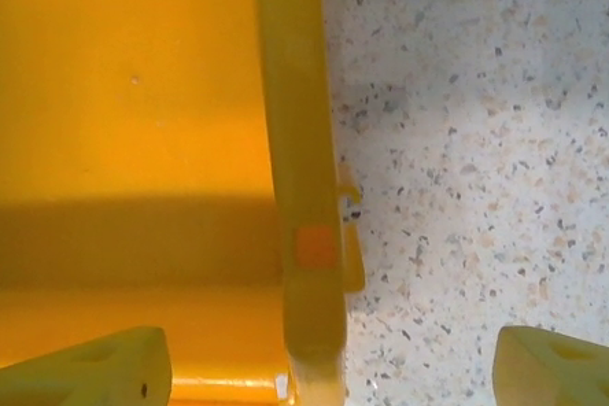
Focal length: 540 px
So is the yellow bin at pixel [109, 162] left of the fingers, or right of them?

It's left for the yellow bin.

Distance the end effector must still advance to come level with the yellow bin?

7.6 cm.

